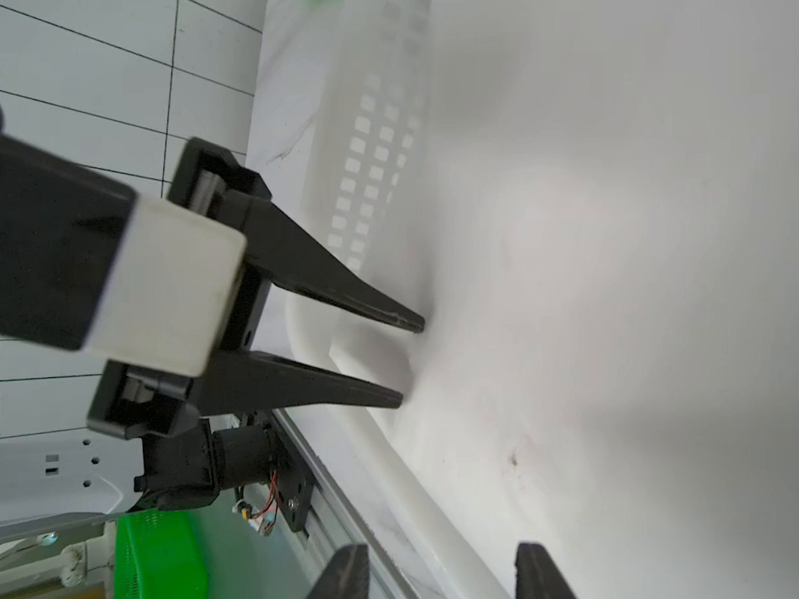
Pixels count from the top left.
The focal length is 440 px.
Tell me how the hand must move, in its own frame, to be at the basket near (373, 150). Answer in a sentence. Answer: Measured from the fingertips in the end effector's frame, the basket near (373, 150) lies 3.7 cm left, 5.9 cm up and 17.6 cm forward.
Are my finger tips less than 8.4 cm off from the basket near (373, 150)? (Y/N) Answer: N
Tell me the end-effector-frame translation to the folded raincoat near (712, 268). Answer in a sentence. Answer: To bring the fingertips to the folded raincoat near (712, 268), the gripper must move 7.7 cm right, 4.4 cm up and 5.7 cm forward.
